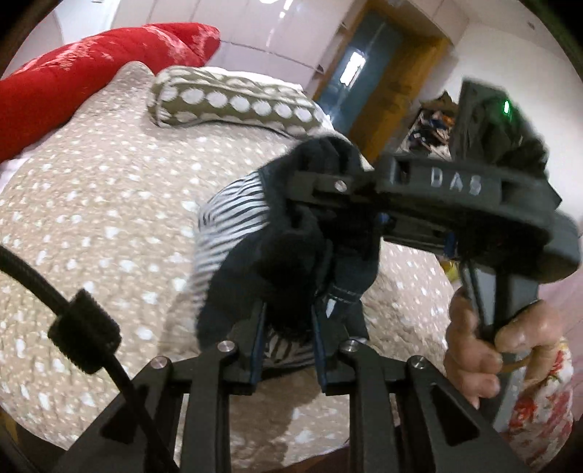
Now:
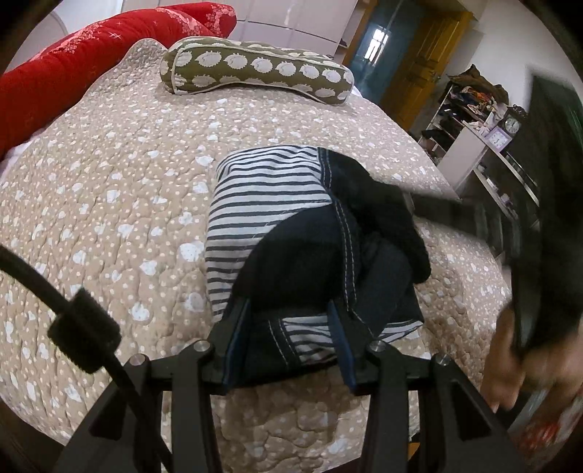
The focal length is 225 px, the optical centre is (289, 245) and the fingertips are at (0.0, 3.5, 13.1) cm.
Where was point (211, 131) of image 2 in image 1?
[193, 174]
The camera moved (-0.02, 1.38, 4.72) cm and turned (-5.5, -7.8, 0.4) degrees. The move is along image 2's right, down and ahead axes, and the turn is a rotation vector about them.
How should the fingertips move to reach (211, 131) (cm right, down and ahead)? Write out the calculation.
Same point in image 1: (193, 174)
Lens distortion: too large to triangulate
Depth ~ 23.5 cm
Right of the camera ~ -9.4 cm
Down from the camera ~ -13.8 cm
From the fingertips = (right, down, depth) - fingertips = (-9.4, -13.8, 23.5) - (0.0, 3.5, 13.1) = (-9.4, -17.3, 10.4) cm
Between the fingers? no
